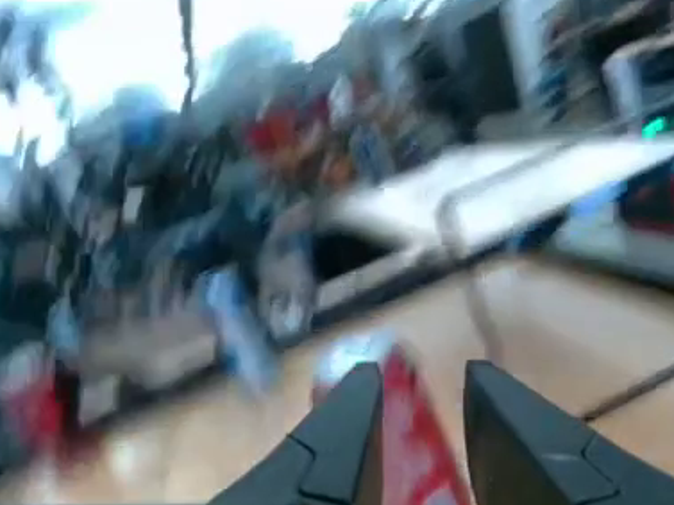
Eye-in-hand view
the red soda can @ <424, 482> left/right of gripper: right
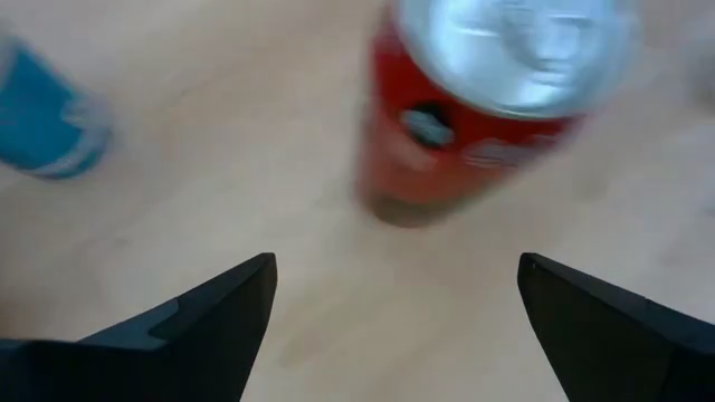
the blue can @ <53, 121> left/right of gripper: left
